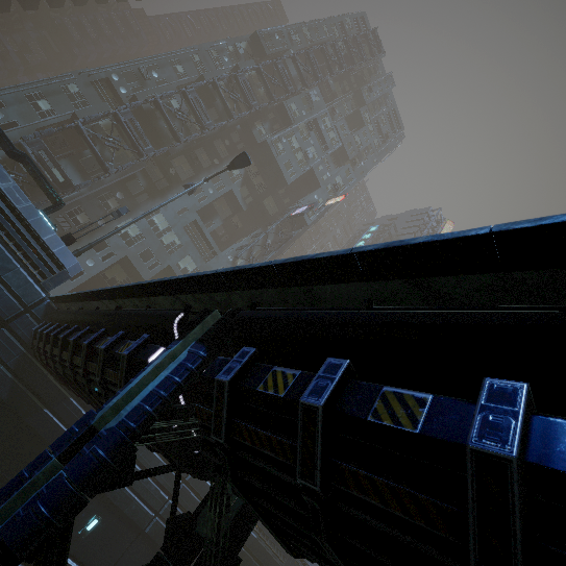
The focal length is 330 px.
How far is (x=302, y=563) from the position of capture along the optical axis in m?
25.2

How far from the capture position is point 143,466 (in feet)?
56.4

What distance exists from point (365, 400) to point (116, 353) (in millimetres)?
5783

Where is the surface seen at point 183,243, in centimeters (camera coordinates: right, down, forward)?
(-1043, -423, 3492)

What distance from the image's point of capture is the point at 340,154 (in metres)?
55.4

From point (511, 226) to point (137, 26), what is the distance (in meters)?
82.2

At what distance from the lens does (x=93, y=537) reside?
15639 millimetres

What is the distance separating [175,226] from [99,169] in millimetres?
8602

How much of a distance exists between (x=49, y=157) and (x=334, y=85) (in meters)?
47.0

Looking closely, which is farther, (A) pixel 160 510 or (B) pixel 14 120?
(B) pixel 14 120

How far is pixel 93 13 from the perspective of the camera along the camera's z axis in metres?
60.1

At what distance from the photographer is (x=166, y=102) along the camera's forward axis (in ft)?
107

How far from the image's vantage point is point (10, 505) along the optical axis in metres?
3.90

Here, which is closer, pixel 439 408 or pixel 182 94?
pixel 439 408

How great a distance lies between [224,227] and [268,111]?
1605cm

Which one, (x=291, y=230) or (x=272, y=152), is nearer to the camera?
(x=272, y=152)

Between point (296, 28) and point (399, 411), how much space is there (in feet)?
202

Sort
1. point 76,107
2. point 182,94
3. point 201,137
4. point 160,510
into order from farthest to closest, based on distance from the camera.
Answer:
1. point 201,137
2. point 182,94
3. point 76,107
4. point 160,510

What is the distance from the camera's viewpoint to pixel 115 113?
2825 cm

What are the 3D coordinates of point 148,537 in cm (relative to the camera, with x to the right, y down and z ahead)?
(-686, 1291, 1722)

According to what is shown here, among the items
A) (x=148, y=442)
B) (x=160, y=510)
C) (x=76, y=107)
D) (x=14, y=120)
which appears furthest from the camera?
(x=76, y=107)

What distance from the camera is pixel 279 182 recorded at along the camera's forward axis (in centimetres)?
4281

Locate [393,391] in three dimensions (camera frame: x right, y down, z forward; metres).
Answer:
(0.88, 0.86, 2.70)
